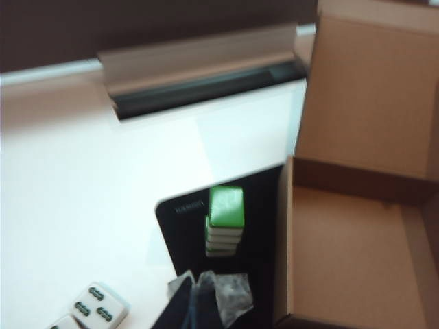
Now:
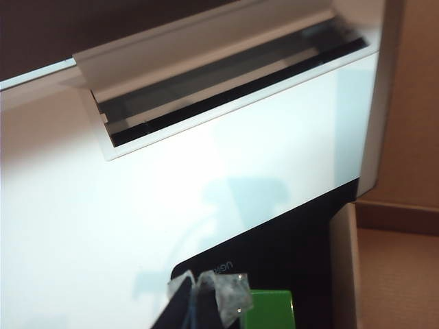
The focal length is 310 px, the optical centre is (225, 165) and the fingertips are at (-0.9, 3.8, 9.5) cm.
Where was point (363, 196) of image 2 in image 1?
[297, 149]
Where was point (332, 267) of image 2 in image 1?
[276, 210]
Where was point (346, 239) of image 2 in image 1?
[285, 181]
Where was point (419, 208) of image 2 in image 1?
[337, 162]
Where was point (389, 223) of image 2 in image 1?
[319, 180]
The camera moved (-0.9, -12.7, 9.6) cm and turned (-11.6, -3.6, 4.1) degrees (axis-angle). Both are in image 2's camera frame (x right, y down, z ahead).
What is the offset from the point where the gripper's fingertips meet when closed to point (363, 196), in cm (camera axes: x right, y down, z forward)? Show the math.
In image 1: (297, 149)
Lens distortion: small
Corrected for the turn = (297, 149) rotated by (11.6, 3.6, -4.1) degrees = (317, 78)
Disparity in y = 78 − 196 = -118 px
Pixels from centre = 78 − 165 = -87 px
Depth = (focal length × move down − pixels from centre × move ahead) ÷ disparity = (310 × (-12.7) − (-87) × 9.6) ÷ (-118) = (-3937 − (-835.2)) ÷ (-118) = -3101.8 ÷ (-118) = 26.3 cm
Right of the camera = (x − centre x) × depth ÷ focal length = (363 − 225) × 26.3 ÷ 310 = 11.7 cm
Down from the camera = (y − centre y) × depth ÷ focal length = (196 − 165) × 26.3 ÷ 310 = 2.6 cm
Offset = (right, down, depth) − fingertips = (11.7, 2.6, 26.3) − (-0.9, 3.8, 9.5) = (12.6, -1.2, 16.8) cm
Between the fingers? no
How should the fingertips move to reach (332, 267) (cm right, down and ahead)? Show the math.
In image 1: (276, 210)
Lens distortion: small
Corrected for the turn = (276, 210) rotated by (11.6, 3.6, -4.1) degrees = (297, 143)
Disparity in y = 143 − 267 = -124 px
Pixels from centre = 143 − 165 = -22 px
Depth = (focal length × move down − pixels from centre × move ahead) ÷ disparity = (310 × (-12.7) − (-22) × 9.6) ÷ (-124) = (-3937 − (-211.2)) ÷ (-124) = -3725.8 ÷ (-124) = 30.0 cm
Right of the camera = (x − centre x) × depth ÷ focal length = (332 − 225) × 30.0 ÷ 310 = 10.4 cm
Down from the camera = (y − centre y) × depth ÷ focal length = (267 − 165) × 30.0 ÷ 310 = 9.9 cm
Offset = (right, down, depth) − fingertips = (10.4, 9.9, 30.0) − (-0.9, 3.8, 9.5) = (11.3, 6.1, 20.5) cm
Between the fingers? no
